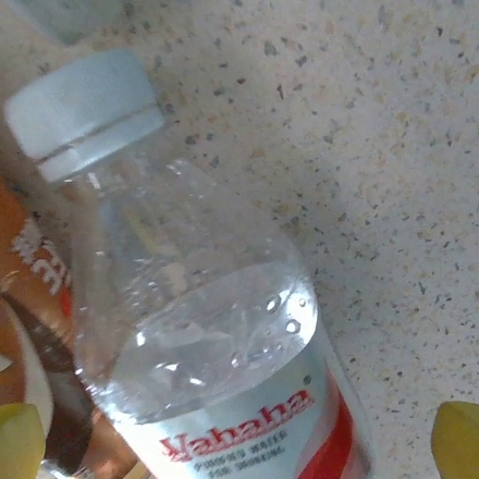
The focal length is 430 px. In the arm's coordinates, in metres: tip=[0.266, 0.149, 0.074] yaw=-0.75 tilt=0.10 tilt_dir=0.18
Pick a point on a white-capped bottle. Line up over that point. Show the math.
White-capped bottle: at (205, 354)
Spot straight below the gripper: (236, 422)
Gap right in the picture ≈ -0.007 m
Gap up in the picture ≈ 0.016 m
Picture right, in the arm's axes = (cos(yaw), sin(yaw)) = (cos(-0.75), sin(-0.75)) = (0.732, -0.682)
Picture up, in the arm's axes = (-sin(yaw), cos(yaw)) = (0.682, 0.732)
Move = gap right × picture right + gap up × picture up = -0.007 × (0.732, -0.682) + 0.016 × (0.682, 0.732) = (0.006, 0.016) m
Goal = tip + move = (0.266, 0.149) + (0.006, 0.016) = (0.272, 0.165) m
Distance to move = √(0.006² + 0.016²) = 0.017 m
Lined up before the move (within 0.02 m)? 0.017 < 0.02, so yes
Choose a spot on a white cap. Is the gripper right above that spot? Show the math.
White cap: at (91, 108)
Spot straight below the gripper: (236, 422)
Gap right in the picture ≈ -0.027 m
Gap up in the picture ≈ 0.065 m
Picture right, in the arm's axes = (cos(yaw), sin(yaw)) = (cos(-0.75), sin(-0.75)) = (0.732, -0.682)
Picture up, in the arm's axes = (-sin(yaw), cos(yaw)) = (0.682, 0.732)
Move = gap right × picture right + gap up × picture up = -0.027 × (0.732, -0.682) + 0.065 × (0.682, 0.732) = (0.025, 0.066) m
Goal = tip + move = (0.266, 0.149) + (0.025, 0.066) = (0.291, 0.215) m
Distance to move = √(0.025² + 0.066²) = 0.071 m
Lined up (within 0.02 m)? 0.071 ≥ 0.02, so no
